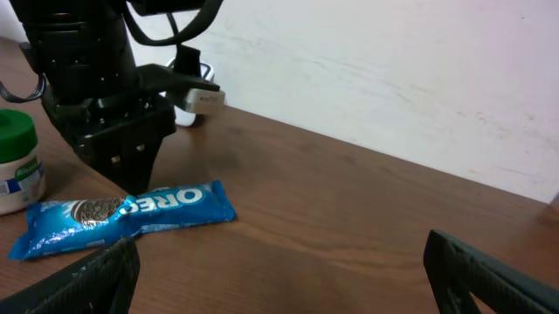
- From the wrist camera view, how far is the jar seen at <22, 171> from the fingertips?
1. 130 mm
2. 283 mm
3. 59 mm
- 2.
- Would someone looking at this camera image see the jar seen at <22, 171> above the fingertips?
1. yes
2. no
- 1.
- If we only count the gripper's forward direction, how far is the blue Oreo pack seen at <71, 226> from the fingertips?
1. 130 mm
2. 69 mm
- 1.
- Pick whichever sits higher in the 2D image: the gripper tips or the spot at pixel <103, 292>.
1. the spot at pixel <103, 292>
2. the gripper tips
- 2.
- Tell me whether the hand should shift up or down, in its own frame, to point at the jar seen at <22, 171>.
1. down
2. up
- 1.
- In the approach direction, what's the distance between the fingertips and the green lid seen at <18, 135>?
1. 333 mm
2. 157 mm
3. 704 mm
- 2.
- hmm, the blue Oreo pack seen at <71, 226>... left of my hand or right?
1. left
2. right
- 1.
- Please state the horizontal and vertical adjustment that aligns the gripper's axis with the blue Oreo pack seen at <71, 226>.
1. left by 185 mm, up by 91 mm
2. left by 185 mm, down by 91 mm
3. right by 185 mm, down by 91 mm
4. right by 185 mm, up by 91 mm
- 2.
